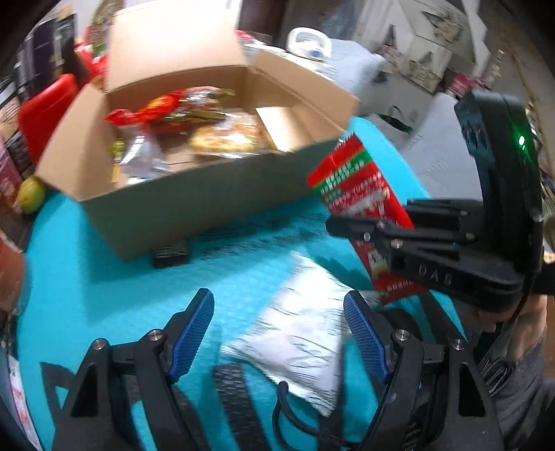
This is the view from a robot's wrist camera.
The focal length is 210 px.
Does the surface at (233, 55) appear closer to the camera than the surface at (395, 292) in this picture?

Nope

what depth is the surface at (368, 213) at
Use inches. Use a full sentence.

From the lens, the surface at (368, 213) is about 5.7 inches away.

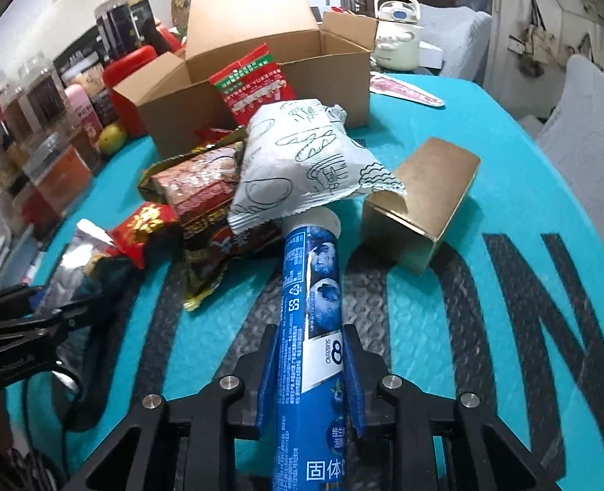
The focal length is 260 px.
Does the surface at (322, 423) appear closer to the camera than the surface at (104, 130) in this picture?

Yep

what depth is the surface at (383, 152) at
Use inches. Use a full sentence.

From the lens, the surface at (383, 152) is about 8.9 inches away.

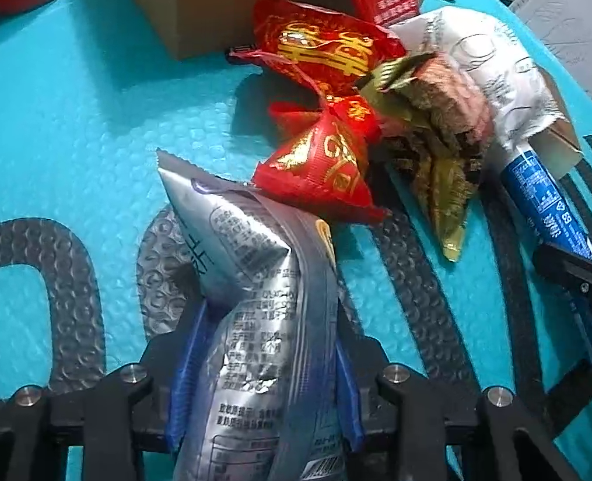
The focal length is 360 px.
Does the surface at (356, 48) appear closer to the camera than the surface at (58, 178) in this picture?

Nope

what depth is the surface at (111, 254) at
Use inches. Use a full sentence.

From the lens, the surface at (111, 254) is about 5.2 inches away.

